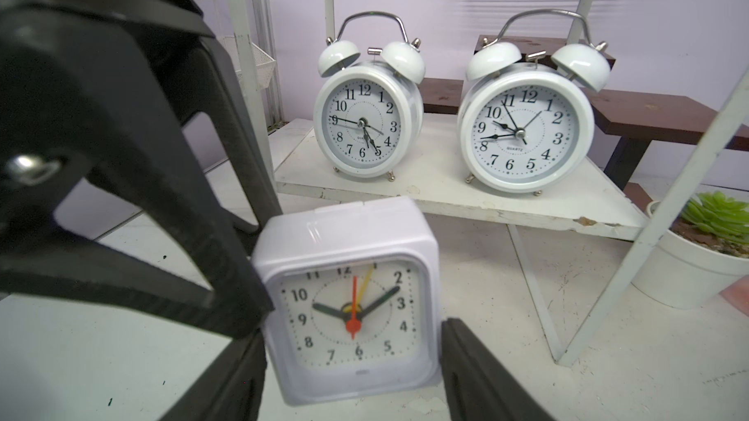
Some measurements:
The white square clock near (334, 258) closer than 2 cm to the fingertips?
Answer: no
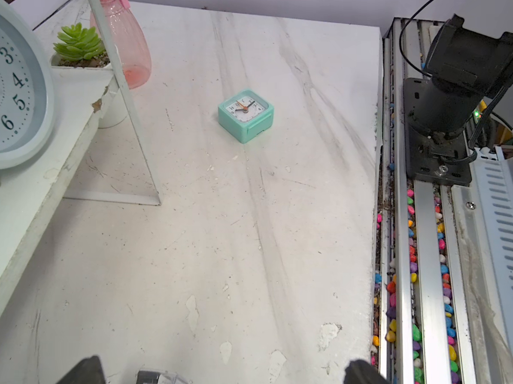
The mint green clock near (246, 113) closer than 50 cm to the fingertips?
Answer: yes
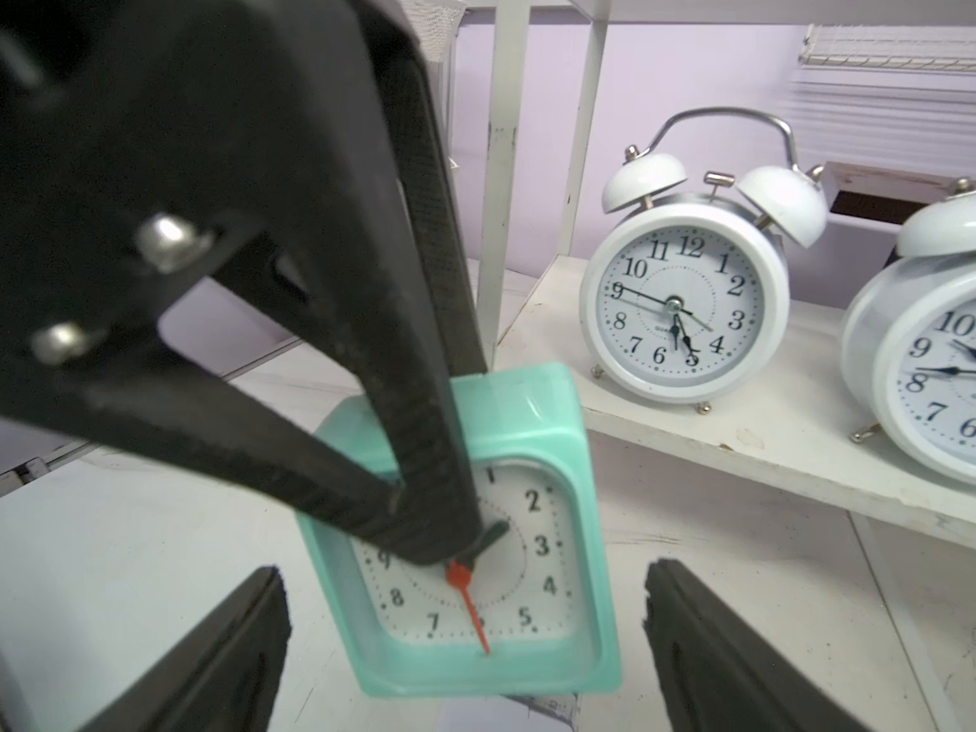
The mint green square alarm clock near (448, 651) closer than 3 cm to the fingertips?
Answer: yes
